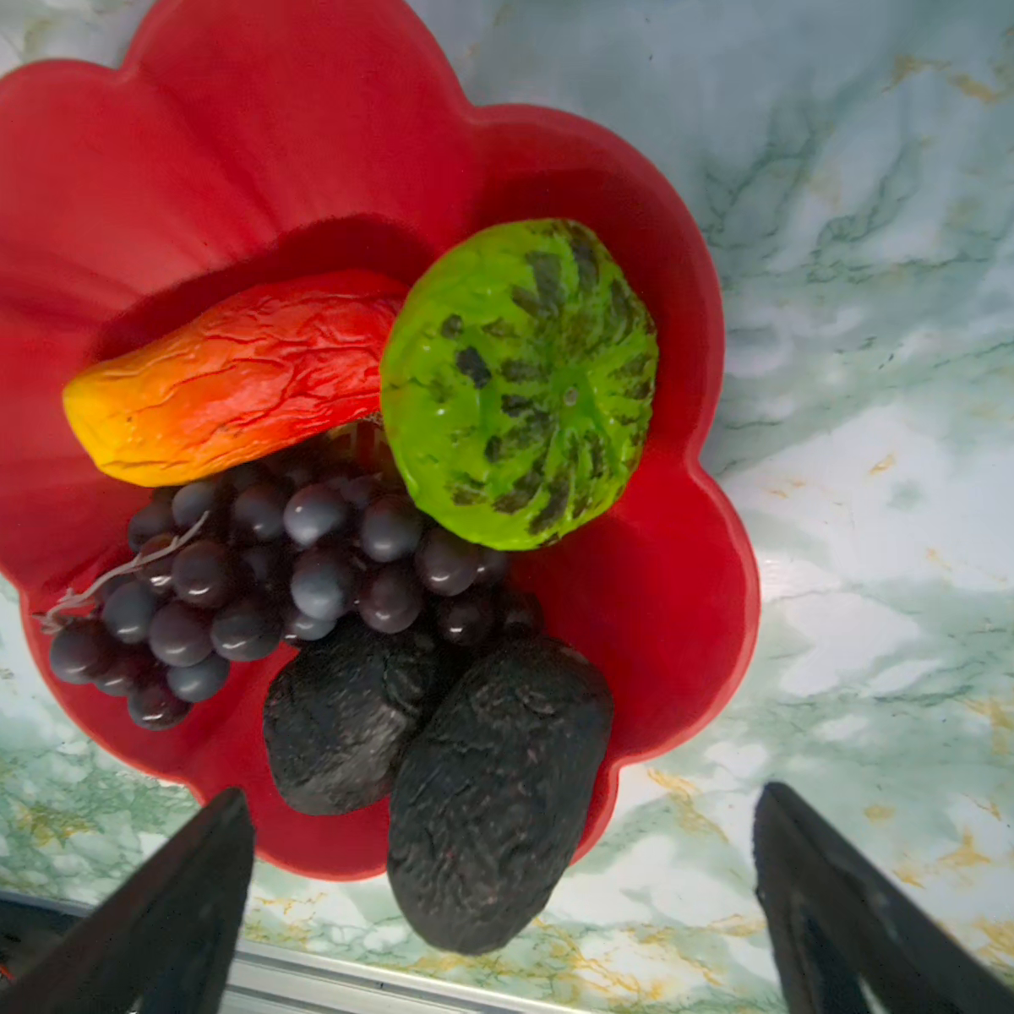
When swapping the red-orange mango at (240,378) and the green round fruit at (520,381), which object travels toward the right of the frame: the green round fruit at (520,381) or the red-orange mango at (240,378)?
the red-orange mango

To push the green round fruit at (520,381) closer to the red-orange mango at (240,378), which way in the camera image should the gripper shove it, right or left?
left

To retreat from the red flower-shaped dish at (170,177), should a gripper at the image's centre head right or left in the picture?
right

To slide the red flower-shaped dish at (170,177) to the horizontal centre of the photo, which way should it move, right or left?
right

